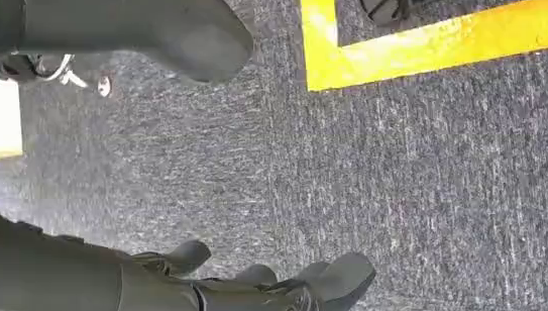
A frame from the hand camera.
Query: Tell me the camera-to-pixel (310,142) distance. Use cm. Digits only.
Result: 69.9
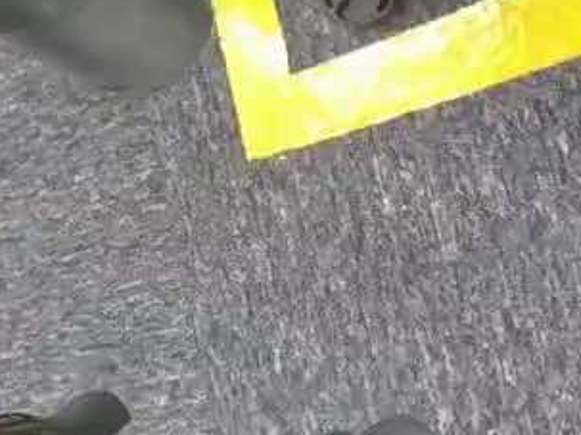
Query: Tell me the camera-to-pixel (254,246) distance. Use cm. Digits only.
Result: 71.7
